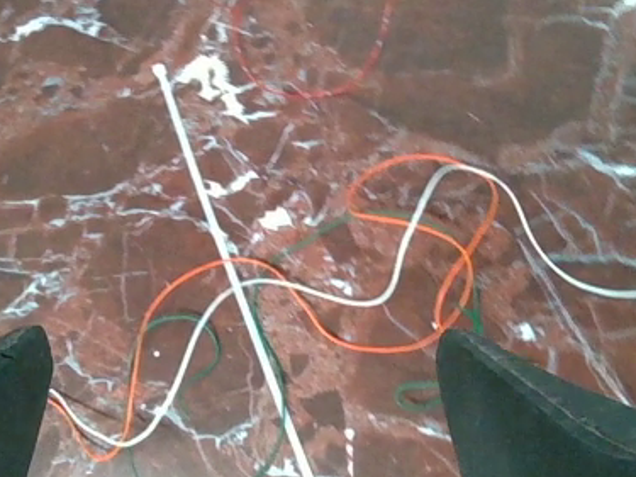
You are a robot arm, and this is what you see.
**Between point <36, 190> and point <545, 138>, which is at greater depth?**
Farther: point <36, 190>

**What's the depth to point <553, 185>?**
0.42 metres from the camera.

**From this vantage point, how far off is point <278, 109>?**
I'd estimate 0.47 metres.

**How far off is point <423, 58> from whoever took this picture?**
Looks like 0.46 metres.

**Point <48, 460> closer than 0.2 metres to the lens? (Y/N)**
N

**the depth at point <4, 331>?**
Looks like 0.48 metres.

**how far is point <48, 460> from point <278, 109> in real life**
Close to 0.29 metres.

**how far apart point <545, 138> and point <4, 331>**
That's roughly 0.40 metres.

